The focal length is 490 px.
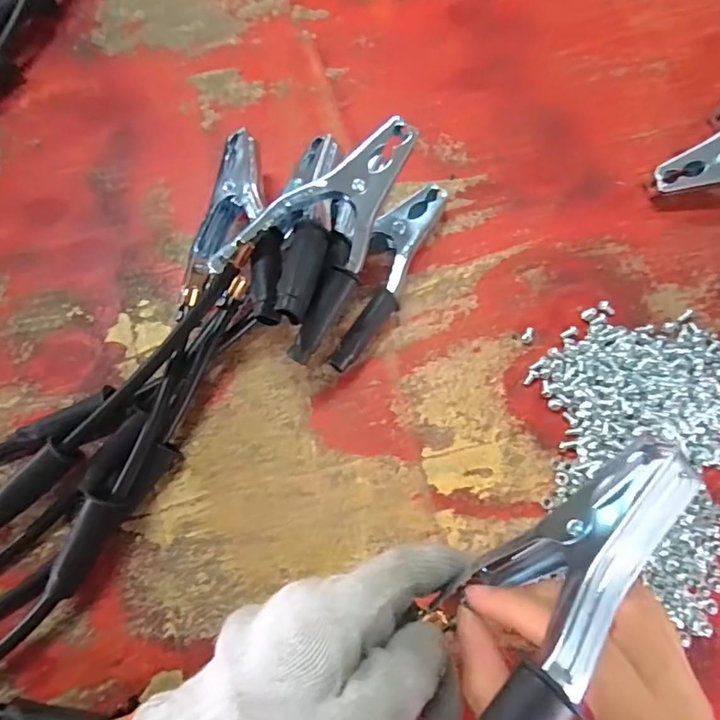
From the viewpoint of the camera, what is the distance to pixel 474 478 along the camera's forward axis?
319 millimetres

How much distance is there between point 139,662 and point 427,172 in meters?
0.38

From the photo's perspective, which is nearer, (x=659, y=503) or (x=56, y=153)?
(x=659, y=503)

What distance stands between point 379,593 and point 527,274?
0.25 m

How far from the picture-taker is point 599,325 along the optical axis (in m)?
0.34

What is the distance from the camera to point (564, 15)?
41.6 centimetres

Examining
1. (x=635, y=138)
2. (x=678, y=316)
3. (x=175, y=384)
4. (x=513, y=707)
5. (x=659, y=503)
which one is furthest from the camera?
(x=635, y=138)

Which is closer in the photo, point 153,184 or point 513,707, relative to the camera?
point 513,707

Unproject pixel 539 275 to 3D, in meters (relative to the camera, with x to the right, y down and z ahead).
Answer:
(0.128, -0.060, 0.354)

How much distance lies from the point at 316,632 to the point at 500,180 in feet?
1.07

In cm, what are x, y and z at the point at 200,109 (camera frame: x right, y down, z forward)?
(-12.5, -19.6, 38.7)

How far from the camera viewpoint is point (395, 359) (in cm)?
33.7

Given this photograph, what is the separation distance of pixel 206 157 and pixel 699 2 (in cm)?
43.5

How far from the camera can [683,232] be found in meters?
0.37

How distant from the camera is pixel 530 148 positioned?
0.38 metres

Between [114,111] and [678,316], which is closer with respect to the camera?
[678,316]

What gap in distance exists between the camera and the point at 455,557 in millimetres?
213

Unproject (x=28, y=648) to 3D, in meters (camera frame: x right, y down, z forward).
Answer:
(-0.196, 0.170, 0.292)

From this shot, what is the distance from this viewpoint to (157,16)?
1.349ft

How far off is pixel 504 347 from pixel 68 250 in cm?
31.6

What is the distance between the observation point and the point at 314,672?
0.587 ft

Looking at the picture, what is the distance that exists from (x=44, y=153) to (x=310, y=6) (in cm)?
24.4

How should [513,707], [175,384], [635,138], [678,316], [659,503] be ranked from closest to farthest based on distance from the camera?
[513,707] → [659,503] → [175,384] → [678,316] → [635,138]
